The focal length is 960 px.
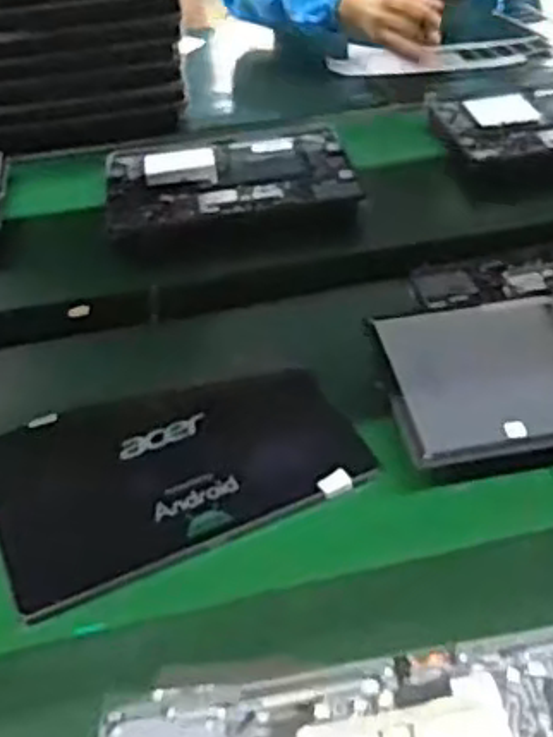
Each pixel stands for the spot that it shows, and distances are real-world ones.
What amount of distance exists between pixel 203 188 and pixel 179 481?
377 millimetres

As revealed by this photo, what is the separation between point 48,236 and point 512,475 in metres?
0.527

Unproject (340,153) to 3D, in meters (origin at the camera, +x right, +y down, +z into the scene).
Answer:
(0.069, -0.231, 1.006)

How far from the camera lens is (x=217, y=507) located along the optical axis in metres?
0.674

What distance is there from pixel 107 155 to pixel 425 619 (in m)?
0.630

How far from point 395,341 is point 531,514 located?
0.548 feet

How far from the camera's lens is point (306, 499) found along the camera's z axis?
2.223 ft

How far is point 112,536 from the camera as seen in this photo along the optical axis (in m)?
0.662

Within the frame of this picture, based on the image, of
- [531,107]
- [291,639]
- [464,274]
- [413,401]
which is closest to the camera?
[291,639]

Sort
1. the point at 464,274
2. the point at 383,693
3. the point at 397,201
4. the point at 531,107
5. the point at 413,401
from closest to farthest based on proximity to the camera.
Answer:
the point at 383,693 < the point at 413,401 < the point at 464,274 < the point at 397,201 < the point at 531,107

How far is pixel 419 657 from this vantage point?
440mm

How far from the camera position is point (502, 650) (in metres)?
0.447

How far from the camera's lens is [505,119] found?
1050mm

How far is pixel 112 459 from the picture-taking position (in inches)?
27.94

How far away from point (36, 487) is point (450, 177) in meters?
0.528

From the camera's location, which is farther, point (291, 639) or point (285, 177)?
point (285, 177)

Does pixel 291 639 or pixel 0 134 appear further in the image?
pixel 0 134

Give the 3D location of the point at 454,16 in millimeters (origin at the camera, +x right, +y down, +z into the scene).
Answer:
(286, -565, 1460)

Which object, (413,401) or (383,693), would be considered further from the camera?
(413,401)

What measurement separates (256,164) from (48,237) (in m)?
0.226

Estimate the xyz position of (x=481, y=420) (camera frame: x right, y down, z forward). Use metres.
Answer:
(0.144, 0.034, 0.679)

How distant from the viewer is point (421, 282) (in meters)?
0.828

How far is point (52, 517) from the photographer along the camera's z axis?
0.675m
